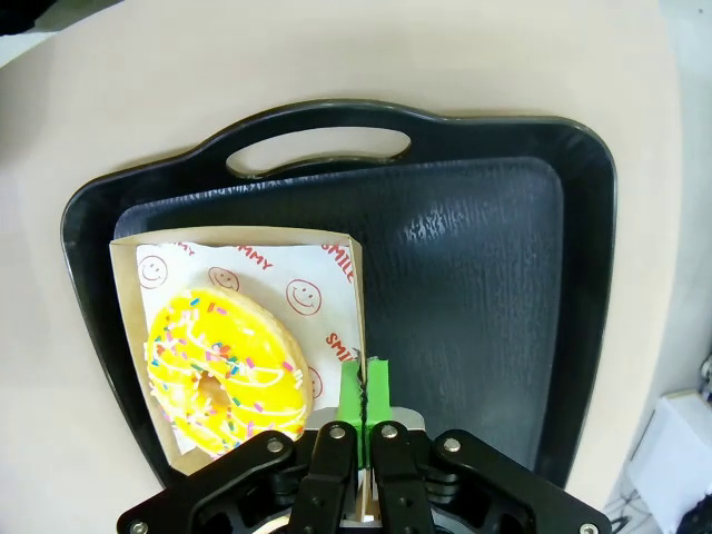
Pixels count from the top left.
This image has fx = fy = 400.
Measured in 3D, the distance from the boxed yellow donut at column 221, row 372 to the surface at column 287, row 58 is 15cm.
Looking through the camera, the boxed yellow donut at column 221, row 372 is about 18cm away.
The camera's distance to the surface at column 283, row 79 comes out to 18cm.
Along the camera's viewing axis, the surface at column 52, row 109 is 18cm out.
